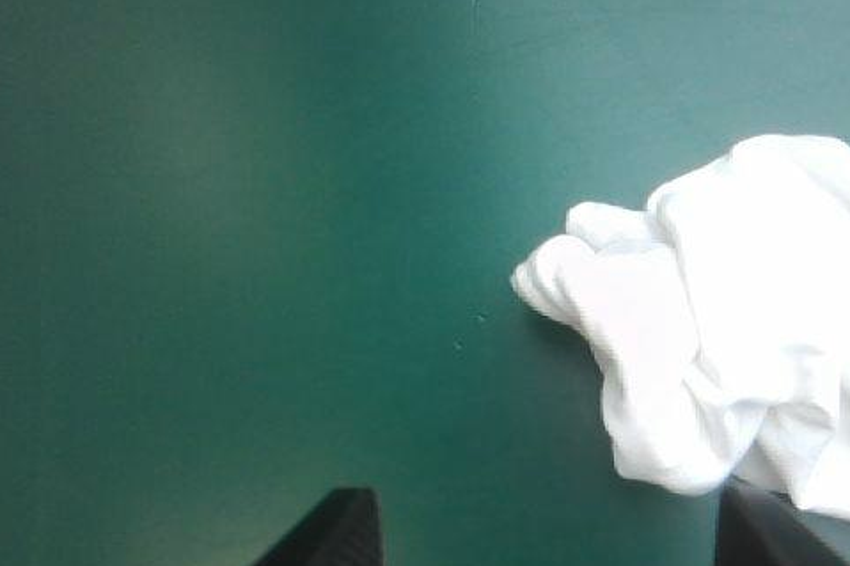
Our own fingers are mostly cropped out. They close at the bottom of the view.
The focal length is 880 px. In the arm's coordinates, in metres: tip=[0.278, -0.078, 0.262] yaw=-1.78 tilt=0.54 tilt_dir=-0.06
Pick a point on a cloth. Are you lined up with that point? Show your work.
Cloth: at (802, 396)
Spot straight below the gripper: (602, 501)
Offset right in the picture ≈ 0.066 m
Offset up in the picture ≈ 0.032 m
Picture right, in the arm's axes = (cos(yaw), sin(yaw)) = (cos(-1.78), sin(-1.78)) = (-0.208, -0.978)
Picture up, in the arm's axes = (-sin(yaw), cos(yaw)) = (0.978, -0.208)
Move = offset right · picture right + offset up · picture up = 0.066 · (-0.208, -0.978) + 0.032 · (0.978, -0.208) = (0.018, -0.071) m
New position = tip + move = (0.278, -0.078) + (0.018, -0.071) = (0.296, -0.149) m
Distance to move = √(0.018² + (-0.071)²) = 0.073 m
Lined up (within 0.02 m)? 0.073 ≥ 0.02, so no
